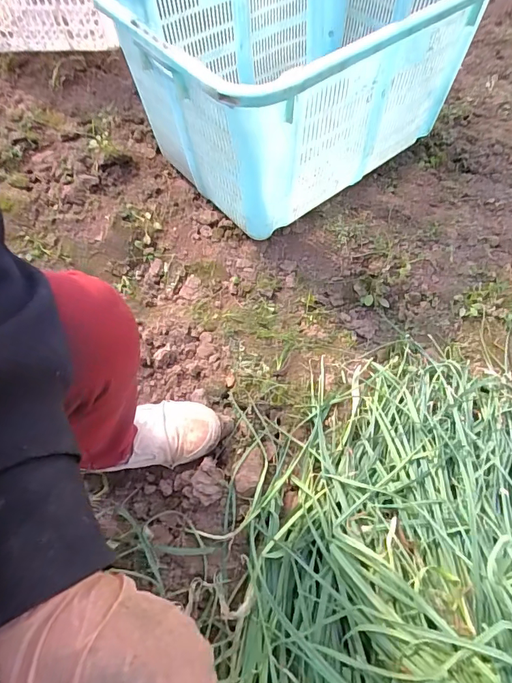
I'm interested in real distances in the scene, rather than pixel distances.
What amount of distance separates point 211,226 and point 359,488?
23.91 inches

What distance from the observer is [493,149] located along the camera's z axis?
3.573 ft

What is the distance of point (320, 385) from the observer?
0.760m

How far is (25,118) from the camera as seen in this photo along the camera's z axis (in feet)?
3.564

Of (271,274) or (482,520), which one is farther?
(271,274)

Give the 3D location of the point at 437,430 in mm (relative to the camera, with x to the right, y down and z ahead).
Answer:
(280, 135, 649)

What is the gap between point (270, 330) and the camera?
0.831 m

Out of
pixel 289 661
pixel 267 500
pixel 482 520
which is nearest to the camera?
pixel 289 661

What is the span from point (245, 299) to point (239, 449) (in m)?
0.315

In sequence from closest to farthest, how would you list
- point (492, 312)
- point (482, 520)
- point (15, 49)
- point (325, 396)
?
point (482, 520) < point (325, 396) < point (492, 312) < point (15, 49)

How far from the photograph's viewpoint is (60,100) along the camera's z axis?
1.154m

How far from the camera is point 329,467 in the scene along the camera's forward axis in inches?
26.31

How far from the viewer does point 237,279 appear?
889 millimetres

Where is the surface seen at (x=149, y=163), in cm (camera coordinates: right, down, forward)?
(-26.0, -43.7, 102.7)

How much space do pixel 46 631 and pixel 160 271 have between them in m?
0.803

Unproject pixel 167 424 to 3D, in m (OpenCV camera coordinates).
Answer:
(-0.134, 0.126, 0.676)

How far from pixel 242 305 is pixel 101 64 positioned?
838 millimetres

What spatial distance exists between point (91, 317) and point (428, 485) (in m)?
0.509

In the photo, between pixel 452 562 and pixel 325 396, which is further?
pixel 325 396

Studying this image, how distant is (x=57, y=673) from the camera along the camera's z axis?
0.182 metres

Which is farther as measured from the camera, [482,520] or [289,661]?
[482,520]

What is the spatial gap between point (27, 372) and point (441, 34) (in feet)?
2.909

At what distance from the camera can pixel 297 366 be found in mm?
777
